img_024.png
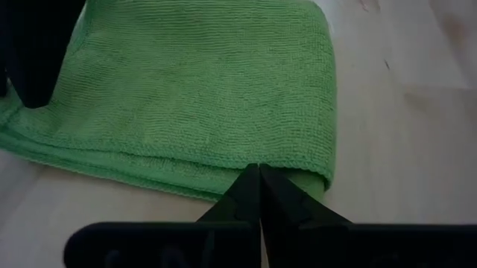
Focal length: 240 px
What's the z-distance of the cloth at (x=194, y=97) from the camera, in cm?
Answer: 14.7 cm
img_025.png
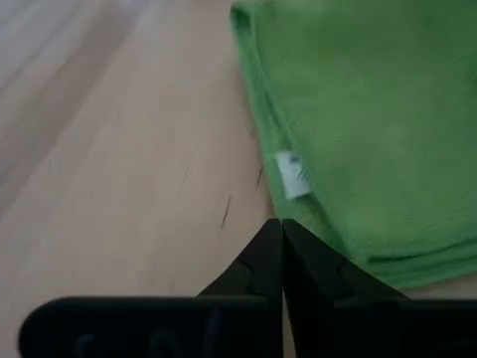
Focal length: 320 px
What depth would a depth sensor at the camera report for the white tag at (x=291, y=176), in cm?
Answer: 13.3 cm
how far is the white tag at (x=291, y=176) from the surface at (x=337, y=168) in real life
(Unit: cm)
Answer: 1.9 cm
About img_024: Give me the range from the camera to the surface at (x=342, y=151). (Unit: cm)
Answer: 13.1 cm
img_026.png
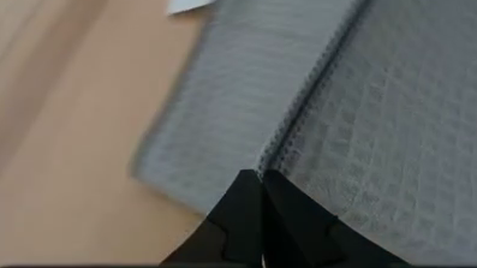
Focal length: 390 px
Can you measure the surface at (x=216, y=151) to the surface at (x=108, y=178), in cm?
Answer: 5.7 cm
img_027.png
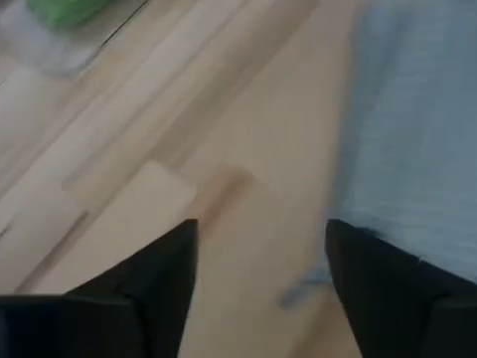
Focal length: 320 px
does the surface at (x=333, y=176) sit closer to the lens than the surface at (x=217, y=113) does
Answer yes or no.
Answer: Yes
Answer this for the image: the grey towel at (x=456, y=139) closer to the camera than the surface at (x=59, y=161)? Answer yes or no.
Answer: Yes
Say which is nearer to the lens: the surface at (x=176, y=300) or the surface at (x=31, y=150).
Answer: The surface at (x=176, y=300)
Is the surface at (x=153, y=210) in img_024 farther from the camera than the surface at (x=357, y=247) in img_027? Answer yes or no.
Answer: Yes
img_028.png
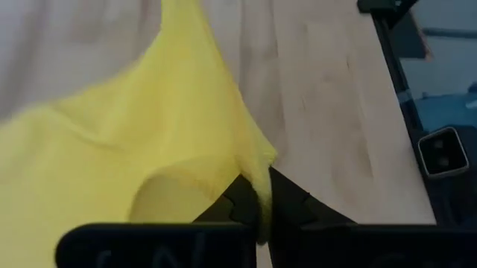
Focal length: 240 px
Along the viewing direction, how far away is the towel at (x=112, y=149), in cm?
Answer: 24.8 cm
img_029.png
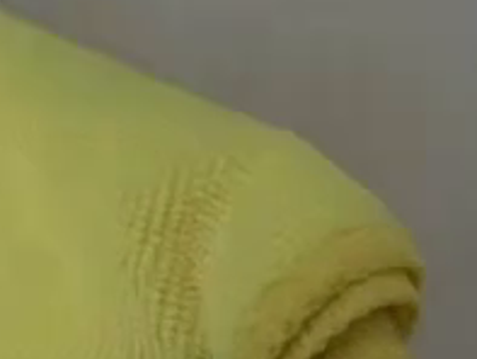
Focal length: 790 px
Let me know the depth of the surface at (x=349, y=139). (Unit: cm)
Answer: 16.7 cm
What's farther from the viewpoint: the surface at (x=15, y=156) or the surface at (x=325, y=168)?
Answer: The surface at (x=15, y=156)
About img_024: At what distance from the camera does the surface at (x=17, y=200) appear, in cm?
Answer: 12.5 cm
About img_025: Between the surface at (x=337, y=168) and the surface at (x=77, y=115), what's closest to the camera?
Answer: The surface at (x=337, y=168)
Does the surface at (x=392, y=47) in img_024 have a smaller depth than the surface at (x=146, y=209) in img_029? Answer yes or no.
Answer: No
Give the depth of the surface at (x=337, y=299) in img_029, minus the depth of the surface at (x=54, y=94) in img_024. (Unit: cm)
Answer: -4.7 cm
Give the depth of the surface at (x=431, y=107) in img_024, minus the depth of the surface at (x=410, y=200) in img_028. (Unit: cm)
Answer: -11.5 cm
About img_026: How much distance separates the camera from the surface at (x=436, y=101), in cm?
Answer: 18.4 cm
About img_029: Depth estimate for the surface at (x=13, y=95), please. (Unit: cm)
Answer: 16.0 cm
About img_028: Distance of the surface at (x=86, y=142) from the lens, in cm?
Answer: 24.9 cm
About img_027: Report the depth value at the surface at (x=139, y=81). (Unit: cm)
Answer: 23.6 cm
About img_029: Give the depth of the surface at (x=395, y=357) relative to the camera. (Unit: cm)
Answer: 10.0 cm
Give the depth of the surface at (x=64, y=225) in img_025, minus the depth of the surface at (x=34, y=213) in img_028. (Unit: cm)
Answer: -8.7 cm
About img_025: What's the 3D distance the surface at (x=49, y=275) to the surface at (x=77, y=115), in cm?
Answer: 8.5 cm
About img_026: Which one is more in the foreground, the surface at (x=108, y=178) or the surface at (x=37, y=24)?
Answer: The surface at (x=108, y=178)
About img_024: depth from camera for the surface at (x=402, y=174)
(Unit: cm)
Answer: 12.1 cm
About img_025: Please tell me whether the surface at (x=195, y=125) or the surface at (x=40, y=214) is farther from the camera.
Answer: The surface at (x=195, y=125)
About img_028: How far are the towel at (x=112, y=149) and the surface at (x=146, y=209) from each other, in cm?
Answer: 7.4 cm
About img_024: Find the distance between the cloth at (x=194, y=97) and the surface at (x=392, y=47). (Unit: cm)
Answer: 15.2 cm
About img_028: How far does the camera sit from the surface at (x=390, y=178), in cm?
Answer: 26.7 cm
